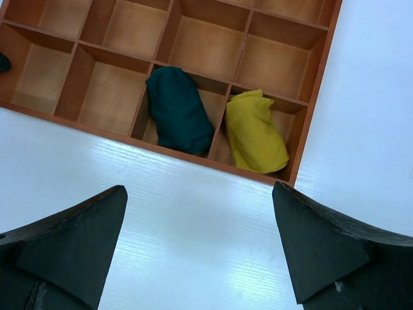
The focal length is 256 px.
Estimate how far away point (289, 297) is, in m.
0.289
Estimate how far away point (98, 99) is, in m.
0.305
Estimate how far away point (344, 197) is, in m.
0.297
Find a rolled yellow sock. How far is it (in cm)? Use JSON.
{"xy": [255, 132], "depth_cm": 25.0}
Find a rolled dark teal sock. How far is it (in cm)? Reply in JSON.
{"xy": [179, 109], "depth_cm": 25.2}
